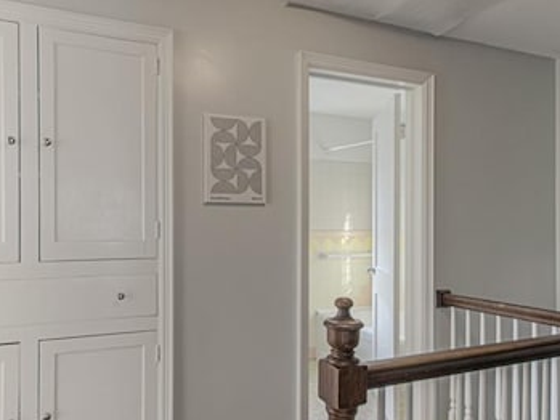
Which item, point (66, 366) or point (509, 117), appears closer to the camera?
point (66, 366)

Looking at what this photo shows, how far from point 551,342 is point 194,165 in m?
1.48

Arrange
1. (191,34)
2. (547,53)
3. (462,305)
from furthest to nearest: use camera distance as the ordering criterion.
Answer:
1. (547,53)
2. (462,305)
3. (191,34)

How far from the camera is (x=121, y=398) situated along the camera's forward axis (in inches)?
78.7

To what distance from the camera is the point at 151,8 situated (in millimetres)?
2109

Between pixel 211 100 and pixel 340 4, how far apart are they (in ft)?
2.59

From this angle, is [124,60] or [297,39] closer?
[124,60]

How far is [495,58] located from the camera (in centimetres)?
303

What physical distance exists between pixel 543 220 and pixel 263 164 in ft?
6.27

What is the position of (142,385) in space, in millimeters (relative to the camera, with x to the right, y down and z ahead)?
(-575, 728, 2034)

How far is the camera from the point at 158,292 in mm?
2064

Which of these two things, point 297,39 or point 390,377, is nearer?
point 390,377

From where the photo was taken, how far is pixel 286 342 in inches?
94.1

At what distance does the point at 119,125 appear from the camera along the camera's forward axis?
2.00 metres

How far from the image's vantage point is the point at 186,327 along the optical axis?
7.07ft

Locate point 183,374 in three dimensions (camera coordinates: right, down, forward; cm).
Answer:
(-42, 72, 215)

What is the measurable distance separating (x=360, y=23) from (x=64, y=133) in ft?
5.19

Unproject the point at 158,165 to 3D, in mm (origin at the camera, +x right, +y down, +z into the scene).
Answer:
(-515, -185, 2066)

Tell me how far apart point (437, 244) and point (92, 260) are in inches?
71.8

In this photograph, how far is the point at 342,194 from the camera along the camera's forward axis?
16.2 ft

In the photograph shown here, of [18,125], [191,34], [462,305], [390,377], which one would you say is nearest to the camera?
[390,377]

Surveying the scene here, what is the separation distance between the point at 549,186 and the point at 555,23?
0.99 m

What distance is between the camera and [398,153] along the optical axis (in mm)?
2994
